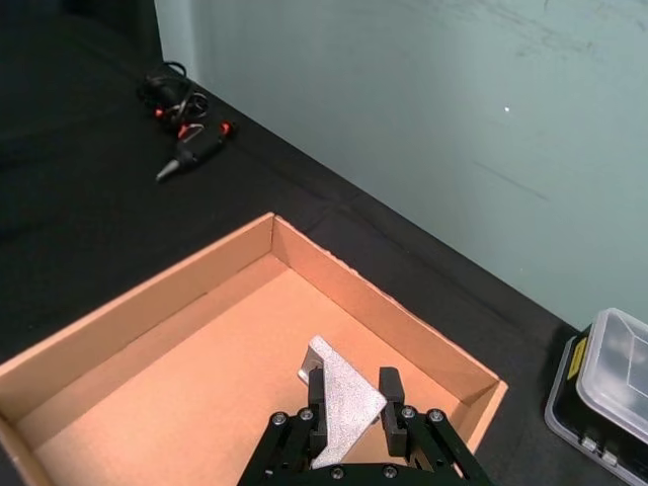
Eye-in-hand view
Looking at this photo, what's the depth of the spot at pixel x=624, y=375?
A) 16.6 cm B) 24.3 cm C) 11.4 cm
B
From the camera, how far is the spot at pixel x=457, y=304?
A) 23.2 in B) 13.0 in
B
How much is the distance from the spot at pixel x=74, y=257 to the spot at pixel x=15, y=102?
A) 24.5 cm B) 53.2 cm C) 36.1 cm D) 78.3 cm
A
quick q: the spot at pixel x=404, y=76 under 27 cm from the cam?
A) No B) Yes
A
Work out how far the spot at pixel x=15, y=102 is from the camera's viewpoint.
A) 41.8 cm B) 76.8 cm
A
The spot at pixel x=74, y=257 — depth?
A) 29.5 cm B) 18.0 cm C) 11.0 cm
A
